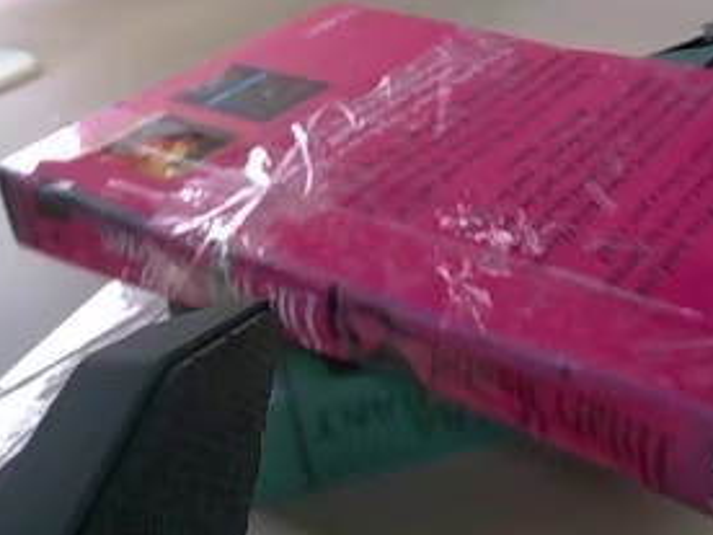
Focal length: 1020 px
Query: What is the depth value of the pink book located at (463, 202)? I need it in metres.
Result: 0.267
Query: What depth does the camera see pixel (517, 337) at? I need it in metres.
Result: 0.217
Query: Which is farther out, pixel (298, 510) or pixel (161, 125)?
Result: pixel (161, 125)
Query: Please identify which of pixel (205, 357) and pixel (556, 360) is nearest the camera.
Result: pixel (205, 357)
